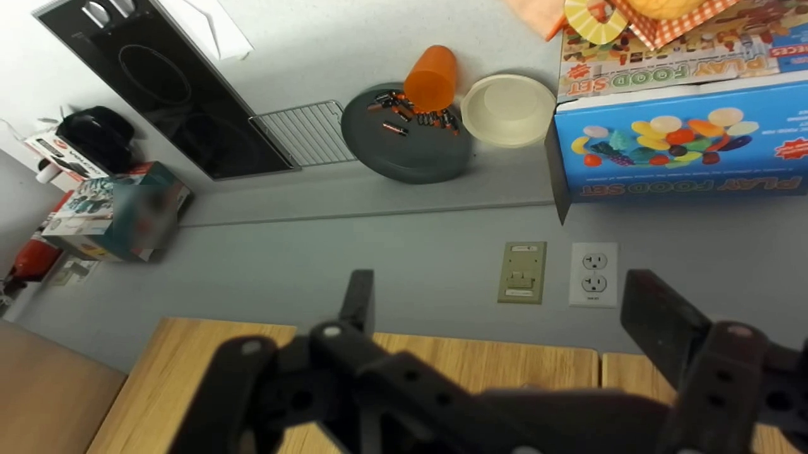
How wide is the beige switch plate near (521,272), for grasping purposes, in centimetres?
Just about 7.0 cm.

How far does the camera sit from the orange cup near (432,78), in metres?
Looks like 0.685 m.

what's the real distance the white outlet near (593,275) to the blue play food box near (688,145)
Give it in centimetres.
23.8 cm or so.

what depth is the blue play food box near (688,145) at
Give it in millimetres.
It's about 556 mm away.

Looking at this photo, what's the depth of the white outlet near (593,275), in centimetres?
About 71.1 cm from the camera.

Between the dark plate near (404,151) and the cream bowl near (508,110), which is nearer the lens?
That would be the cream bowl.

